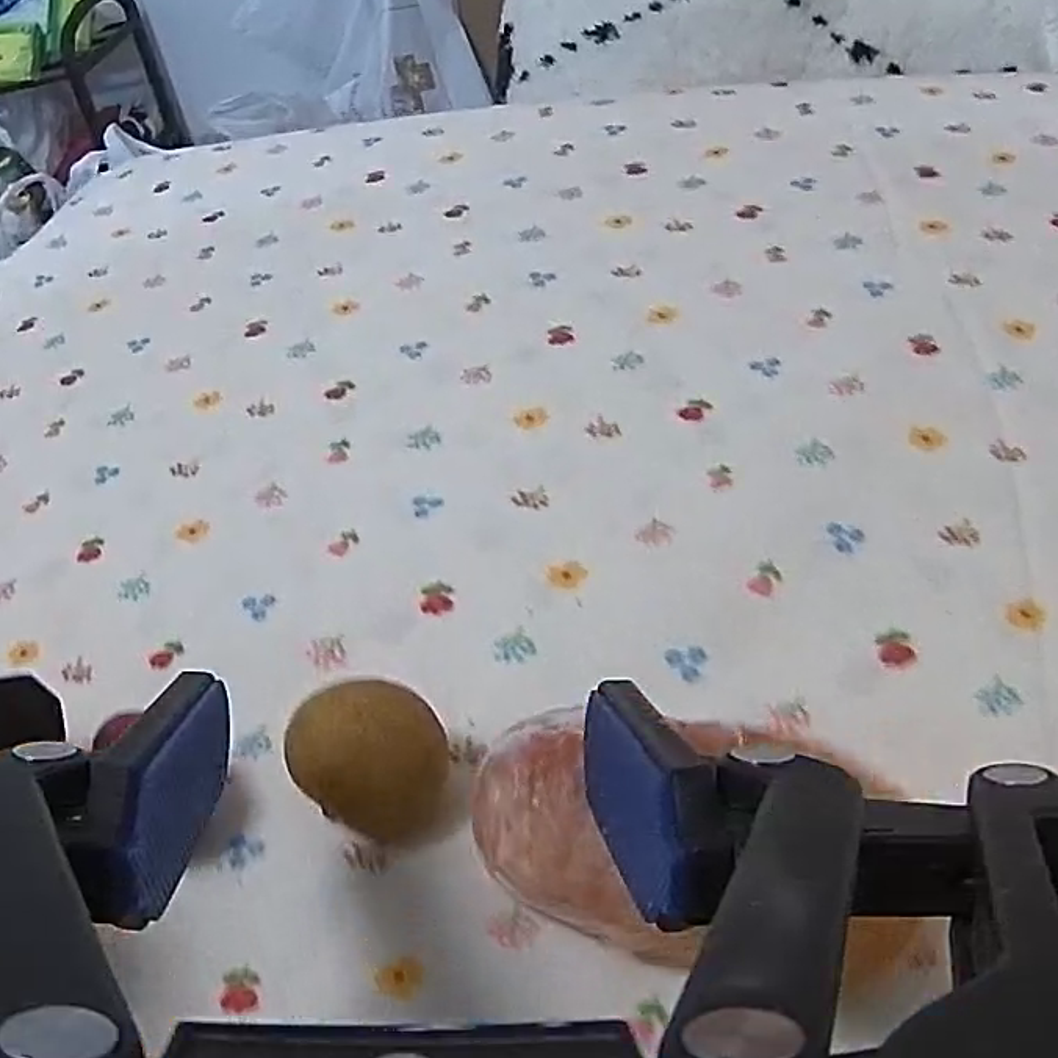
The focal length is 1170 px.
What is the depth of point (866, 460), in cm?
22.7
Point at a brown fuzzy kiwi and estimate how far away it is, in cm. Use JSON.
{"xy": [365, 747], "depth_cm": 18.1}
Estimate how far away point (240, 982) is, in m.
0.172
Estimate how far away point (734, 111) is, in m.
0.363
